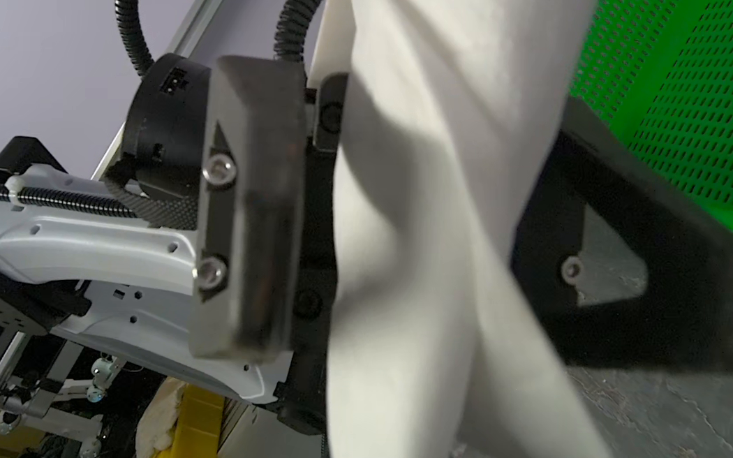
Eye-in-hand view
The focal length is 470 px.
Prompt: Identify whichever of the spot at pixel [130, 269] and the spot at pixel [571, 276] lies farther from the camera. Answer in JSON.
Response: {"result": "spot at pixel [130, 269]"}

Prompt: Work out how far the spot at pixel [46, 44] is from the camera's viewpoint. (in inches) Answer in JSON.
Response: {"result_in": 24.1}

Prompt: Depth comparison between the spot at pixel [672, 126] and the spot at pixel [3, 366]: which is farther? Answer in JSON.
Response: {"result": "spot at pixel [3, 366]"}

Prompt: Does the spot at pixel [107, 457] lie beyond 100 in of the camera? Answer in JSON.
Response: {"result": false}

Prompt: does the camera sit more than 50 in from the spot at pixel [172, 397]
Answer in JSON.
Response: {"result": false}

